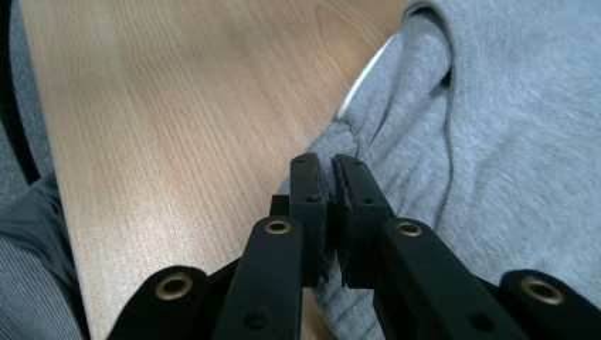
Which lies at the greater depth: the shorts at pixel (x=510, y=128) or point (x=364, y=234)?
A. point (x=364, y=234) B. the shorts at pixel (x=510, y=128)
B. the shorts at pixel (x=510, y=128)
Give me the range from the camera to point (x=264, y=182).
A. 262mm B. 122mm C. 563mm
B. 122mm
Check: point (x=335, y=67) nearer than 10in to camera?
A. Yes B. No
A. Yes
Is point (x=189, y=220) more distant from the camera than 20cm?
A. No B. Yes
A. No
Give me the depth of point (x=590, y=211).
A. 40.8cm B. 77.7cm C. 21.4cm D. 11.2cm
D. 11.2cm
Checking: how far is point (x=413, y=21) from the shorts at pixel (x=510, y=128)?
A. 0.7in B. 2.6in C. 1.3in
B. 2.6in
